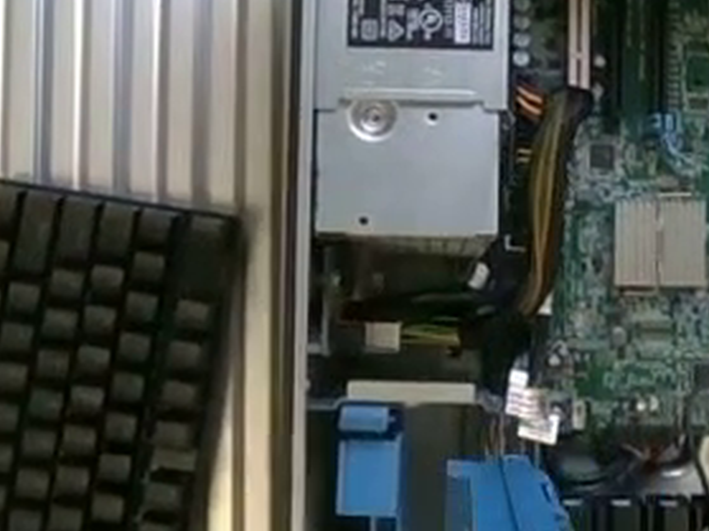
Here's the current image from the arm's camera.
Query: Depth to pixel (346, 255), please.
Result: 377 mm.
Query: How far away from the viewer does the keyboard at pixel (54, 504) sit?
Result: 482 mm.
Query: Is pixel (318, 519) nearer to the point the photo was taken from than pixel (95, 54)?
Result: Yes.
Query: What distance is pixel (679, 514) from the camera at?
Result: 414 mm.
